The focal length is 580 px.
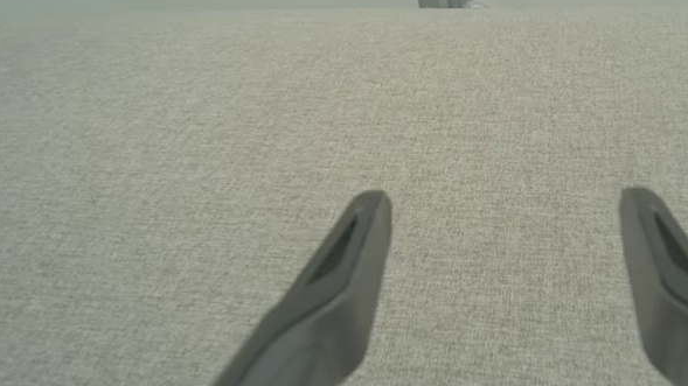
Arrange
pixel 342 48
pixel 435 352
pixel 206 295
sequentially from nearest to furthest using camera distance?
1. pixel 435 352
2. pixel 206 295
3. pixel 342 48

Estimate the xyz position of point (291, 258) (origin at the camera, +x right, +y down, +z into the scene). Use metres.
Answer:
(-0.019, 0.025, 0.234)

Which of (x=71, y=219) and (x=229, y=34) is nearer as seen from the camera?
(x=71, y=219)

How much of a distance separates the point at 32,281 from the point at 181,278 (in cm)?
6.2

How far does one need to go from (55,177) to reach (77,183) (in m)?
0.01

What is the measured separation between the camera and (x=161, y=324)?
0.741ft

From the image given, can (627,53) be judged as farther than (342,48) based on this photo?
No

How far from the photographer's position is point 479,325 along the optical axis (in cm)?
19.3

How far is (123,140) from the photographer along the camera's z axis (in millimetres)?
323

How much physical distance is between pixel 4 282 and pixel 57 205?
0.04 meters

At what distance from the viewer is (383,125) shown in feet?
0.94

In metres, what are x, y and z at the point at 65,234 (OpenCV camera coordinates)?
(-0.114, 0.017, 0.275)

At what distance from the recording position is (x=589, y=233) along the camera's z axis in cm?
20.7

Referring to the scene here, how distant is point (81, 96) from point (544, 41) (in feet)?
0.91

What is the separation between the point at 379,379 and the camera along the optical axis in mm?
190

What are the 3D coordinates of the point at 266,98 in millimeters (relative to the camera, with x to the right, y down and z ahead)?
(-41, -52, 331)

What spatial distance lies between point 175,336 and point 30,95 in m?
0.24

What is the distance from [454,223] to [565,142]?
0.07 meters

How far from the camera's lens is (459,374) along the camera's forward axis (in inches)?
7.20

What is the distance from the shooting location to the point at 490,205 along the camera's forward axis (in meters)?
0.23

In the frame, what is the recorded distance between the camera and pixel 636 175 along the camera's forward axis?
224 mm

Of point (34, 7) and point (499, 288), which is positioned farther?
point (34, 7)

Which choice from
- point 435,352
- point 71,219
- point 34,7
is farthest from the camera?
point 34,7
